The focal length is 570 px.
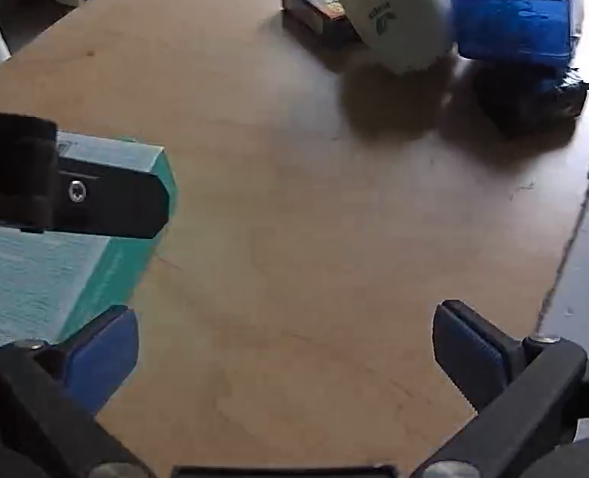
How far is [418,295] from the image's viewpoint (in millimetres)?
199

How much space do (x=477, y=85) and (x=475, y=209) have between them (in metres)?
0.073

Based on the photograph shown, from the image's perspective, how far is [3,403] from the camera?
0.259ft

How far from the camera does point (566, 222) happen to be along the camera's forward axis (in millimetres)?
215

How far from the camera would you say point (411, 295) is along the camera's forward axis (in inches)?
7.86

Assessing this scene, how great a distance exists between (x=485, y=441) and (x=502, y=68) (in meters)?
0.221

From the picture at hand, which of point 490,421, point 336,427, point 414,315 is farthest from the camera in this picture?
point 414,315

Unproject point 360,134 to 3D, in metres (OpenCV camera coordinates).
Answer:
(0.030, -0.047, 0.254)

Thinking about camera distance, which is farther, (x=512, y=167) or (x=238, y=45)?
(x=238, y=45)

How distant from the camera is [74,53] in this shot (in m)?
0.313

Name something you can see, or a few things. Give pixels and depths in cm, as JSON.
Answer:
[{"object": "teal box", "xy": [36, 259], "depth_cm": 17.2}]

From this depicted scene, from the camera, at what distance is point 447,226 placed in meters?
0.218

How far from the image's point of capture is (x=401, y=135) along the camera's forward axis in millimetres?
252

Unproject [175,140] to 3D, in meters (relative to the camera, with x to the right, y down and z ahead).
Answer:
(-0.055, -0.045, 0.258)

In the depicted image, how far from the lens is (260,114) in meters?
0.266

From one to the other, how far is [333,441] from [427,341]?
0.154ft

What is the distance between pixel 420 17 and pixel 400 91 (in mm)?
40

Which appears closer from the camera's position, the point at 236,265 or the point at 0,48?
the point at 236,265
